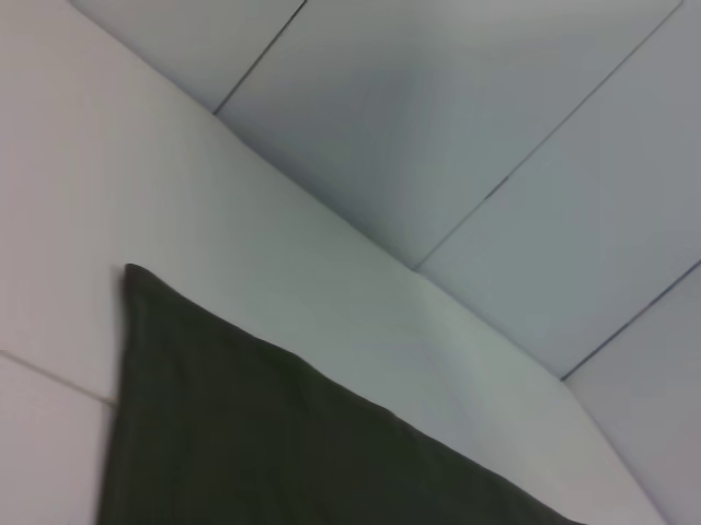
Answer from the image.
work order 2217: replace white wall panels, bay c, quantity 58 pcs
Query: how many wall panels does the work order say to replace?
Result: it says to replace 58 pcs.
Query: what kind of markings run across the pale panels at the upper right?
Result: thin dark straight lines
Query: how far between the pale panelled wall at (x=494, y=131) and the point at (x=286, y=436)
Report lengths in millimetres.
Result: Around 637 mm, point to point.
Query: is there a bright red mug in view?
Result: no, there isn't
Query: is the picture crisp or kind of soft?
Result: kind of soft and blurry
